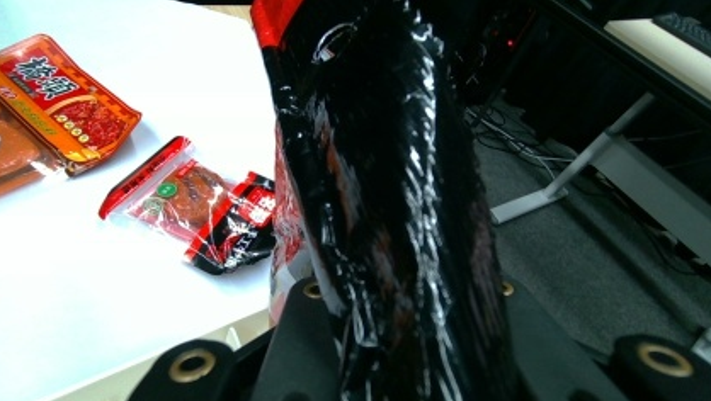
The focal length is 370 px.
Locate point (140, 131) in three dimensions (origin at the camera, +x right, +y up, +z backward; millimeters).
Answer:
(-231, 74, -394)

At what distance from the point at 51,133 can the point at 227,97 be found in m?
0.186

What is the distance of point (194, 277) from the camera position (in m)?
0.313

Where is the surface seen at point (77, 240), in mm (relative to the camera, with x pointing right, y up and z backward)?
(-232, -33, -305)

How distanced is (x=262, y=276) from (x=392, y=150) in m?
0.298

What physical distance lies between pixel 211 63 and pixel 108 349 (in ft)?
1.241

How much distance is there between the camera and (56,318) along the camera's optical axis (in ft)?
0.875

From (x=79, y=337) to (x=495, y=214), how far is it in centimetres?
140.8

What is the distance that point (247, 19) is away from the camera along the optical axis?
0.601 metres

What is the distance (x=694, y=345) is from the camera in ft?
4.345

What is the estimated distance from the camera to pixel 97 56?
447 mm

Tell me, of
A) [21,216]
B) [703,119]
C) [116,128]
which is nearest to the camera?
[21,216]

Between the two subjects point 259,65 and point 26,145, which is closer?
point 26,145

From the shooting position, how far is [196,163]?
1.188 feet

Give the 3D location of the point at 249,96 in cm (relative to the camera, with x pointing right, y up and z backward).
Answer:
(-13.9, 13.6, -48.2)

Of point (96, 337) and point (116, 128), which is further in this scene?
point (116, 128)

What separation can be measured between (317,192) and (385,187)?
0.72 inches

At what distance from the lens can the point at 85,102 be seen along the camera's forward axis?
1.252 ft

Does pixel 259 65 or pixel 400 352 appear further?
pixel 259 65

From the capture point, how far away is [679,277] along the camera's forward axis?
5.117ft

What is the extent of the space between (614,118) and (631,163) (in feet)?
1.581

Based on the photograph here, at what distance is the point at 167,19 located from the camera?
53.6 centimetres

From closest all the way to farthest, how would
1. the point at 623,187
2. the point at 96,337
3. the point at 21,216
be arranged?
the point at 96,337 → the point at 21,216 → the point at 623,187
